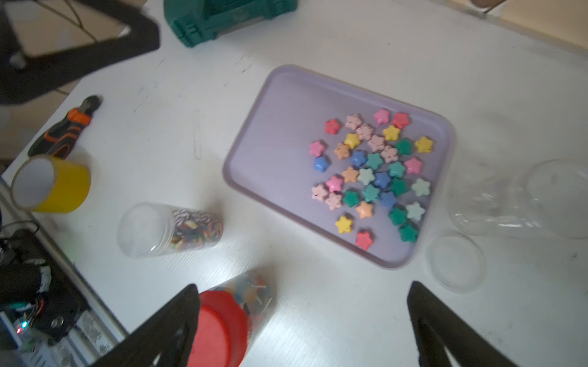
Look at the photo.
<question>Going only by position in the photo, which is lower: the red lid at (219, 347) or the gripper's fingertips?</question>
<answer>the red lid at (219, 347)</answer>
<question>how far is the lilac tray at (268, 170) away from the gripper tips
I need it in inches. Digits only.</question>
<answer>10.0</answer>
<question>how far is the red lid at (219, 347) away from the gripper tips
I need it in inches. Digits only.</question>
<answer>5.1</answer>
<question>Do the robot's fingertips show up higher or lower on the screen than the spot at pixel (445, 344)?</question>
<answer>higher</answer>
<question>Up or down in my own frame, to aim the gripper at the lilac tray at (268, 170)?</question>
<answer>down</answer>
